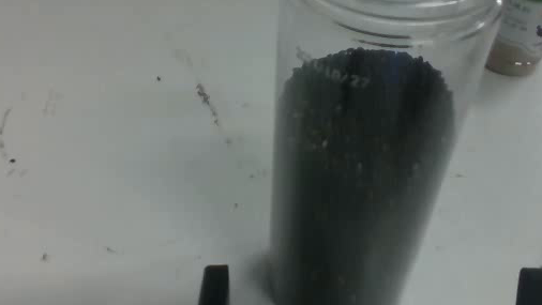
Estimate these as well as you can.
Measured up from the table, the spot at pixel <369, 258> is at 6.4 centimeters.
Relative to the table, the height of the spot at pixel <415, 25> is 16.6 centimeters.
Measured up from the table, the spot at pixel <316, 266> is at 5.4 centimeters.
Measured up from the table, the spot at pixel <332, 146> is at 12.2 centimeters.
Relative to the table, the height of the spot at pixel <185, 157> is 0.0 centimeters.
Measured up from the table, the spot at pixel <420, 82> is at 14.8 centimeters.
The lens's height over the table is 26.2 centimeters.
